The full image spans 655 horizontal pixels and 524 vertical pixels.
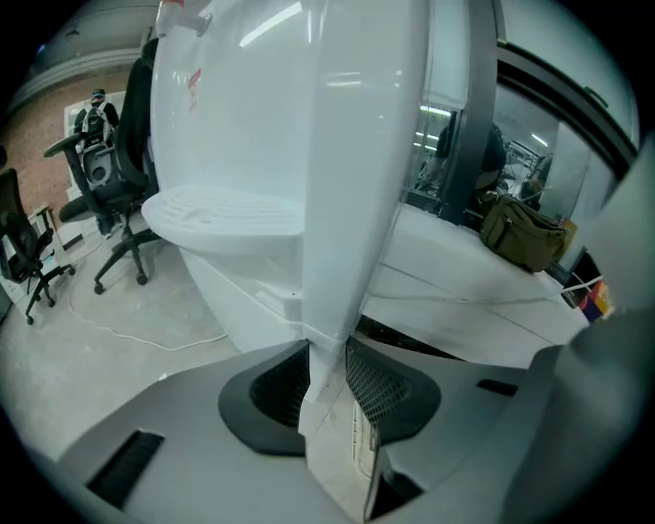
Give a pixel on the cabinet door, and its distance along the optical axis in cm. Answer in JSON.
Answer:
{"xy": [358, 183], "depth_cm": 4.3}

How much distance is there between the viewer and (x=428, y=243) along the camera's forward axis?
28.6 cm

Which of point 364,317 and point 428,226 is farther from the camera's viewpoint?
point 364,317

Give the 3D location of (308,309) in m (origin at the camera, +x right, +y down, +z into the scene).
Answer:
(-0.011, 0.029, 0.094)

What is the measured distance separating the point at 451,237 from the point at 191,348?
0.82 metres

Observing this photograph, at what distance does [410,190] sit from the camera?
1.580 ft

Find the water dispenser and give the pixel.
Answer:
(236, 92)

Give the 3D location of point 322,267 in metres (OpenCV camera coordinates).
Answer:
(-0.001, 0.002, 0.074)

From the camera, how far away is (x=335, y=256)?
0.214ft

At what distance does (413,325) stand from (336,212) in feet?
1.51

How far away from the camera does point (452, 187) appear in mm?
363

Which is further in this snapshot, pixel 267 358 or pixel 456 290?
pixel 456 290

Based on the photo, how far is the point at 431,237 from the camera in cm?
28.9

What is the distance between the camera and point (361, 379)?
0.280ft

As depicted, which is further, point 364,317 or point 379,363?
point 364,317

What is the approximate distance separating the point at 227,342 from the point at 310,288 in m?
0.52

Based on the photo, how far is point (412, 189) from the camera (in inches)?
19.26

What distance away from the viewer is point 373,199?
0.155 feet
